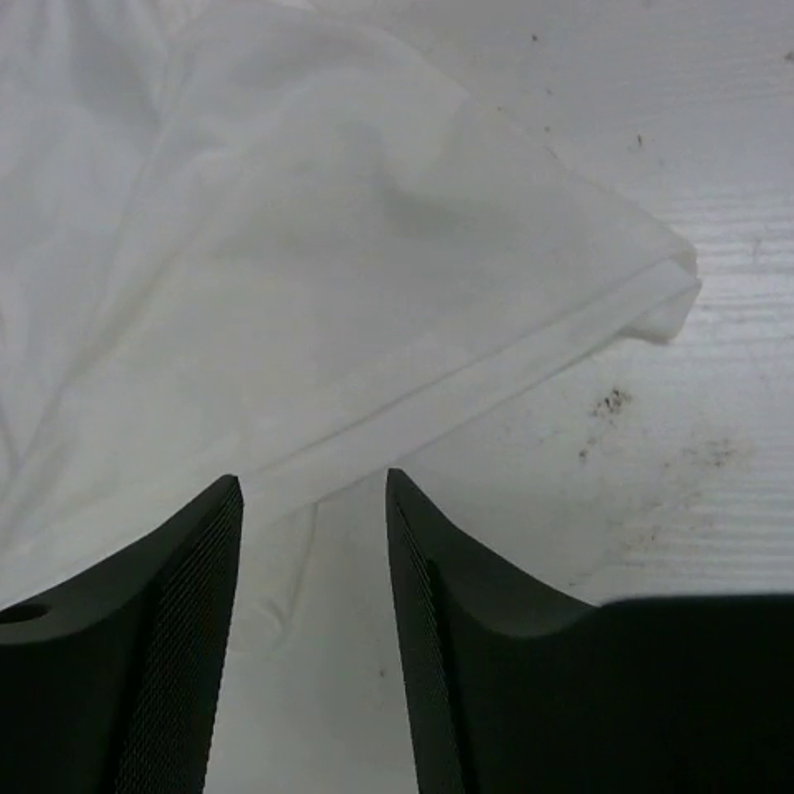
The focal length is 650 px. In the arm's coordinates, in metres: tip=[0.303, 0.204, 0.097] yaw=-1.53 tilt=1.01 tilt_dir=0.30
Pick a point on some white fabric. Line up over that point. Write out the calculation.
White fabric: pixel (270, 257)
Spot straight below the gripper: (405, 477)
Gap right in the picture ≈ -0.048 m
Gap up in the picture ≈ 0.081 m
Picture right, in the arm's axes = (cos(yaw), sin(yaw)) = (cos(-1.53), sin(-1.53)) = (0.041, -0.999)
Picture up, in the arm's axes = (-sin(yaw), cos(yaw)) = (0.999, 0.041)
Move = gap right · picture right + gap up · picture up = -0.048 · (0.041, -0.999) + 0.081 · (0.999, 0.041) = (0.079, 0.051) m
New position = tip + move = (0.303, 0.204) + (0.079, 0.051) = (0.382, 0.255) m
Length of the move = √(0.079² + 0.051²) = 0.094 m
Lined up already (within 0.02 m)? 0.094 ≥ 0.02, so no
